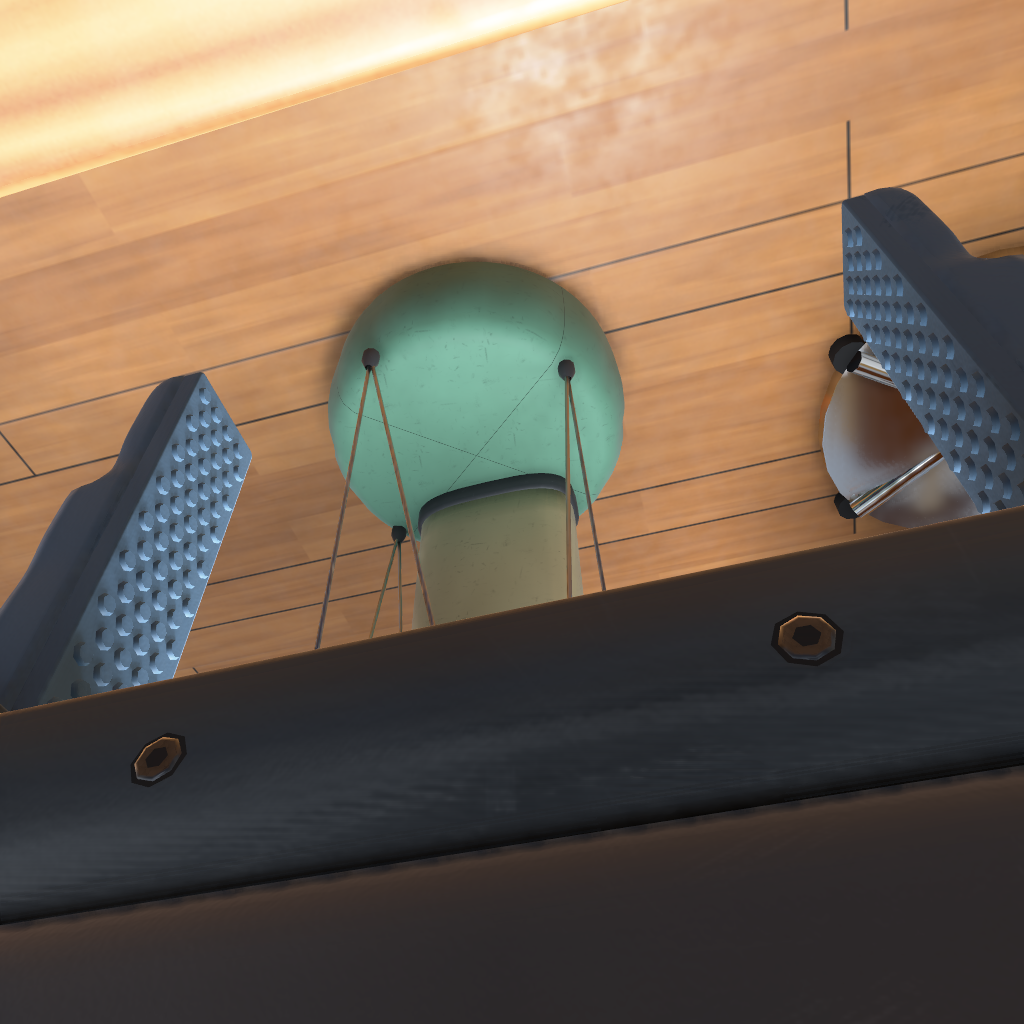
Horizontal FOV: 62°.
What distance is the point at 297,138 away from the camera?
4.384ft

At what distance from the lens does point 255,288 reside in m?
1.500

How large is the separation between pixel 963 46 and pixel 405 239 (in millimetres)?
903

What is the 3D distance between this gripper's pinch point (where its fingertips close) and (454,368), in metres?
1.232

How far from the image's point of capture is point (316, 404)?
1660 mm

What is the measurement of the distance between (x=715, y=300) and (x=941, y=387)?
4.918ft

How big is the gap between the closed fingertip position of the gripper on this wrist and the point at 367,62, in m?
0.337

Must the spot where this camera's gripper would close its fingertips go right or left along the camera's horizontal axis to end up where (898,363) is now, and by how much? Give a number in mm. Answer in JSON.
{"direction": "right", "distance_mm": 55}

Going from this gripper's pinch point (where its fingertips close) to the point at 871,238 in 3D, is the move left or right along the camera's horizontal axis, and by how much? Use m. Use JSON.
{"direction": "right", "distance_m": 0.051}

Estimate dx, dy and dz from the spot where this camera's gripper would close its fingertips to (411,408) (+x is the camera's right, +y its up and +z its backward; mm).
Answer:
(-168, 141, -1260)

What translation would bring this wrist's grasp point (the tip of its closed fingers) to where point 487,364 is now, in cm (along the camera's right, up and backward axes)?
(-4.0, 20.5, -120.8)

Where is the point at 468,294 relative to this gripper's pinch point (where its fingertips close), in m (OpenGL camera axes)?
(-0.070, 0.317, -1.209)

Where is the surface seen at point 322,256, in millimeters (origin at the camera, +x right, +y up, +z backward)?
(-326, 440, -1463)

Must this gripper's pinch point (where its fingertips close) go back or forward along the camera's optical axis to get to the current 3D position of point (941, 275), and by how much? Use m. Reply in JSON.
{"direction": "back", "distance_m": 0.040}

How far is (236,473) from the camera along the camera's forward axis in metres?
0.155

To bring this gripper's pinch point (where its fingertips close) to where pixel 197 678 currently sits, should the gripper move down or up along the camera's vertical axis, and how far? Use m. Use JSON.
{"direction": "down", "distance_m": 0.045}

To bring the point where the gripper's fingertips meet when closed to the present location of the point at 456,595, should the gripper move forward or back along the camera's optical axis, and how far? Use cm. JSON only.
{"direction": "forward", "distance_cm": 117.6}

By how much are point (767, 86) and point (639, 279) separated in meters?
0.354

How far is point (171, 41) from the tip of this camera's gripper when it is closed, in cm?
36.6

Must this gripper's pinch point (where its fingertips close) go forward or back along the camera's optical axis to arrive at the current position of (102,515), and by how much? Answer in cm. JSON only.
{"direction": "back", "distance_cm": 2.7}
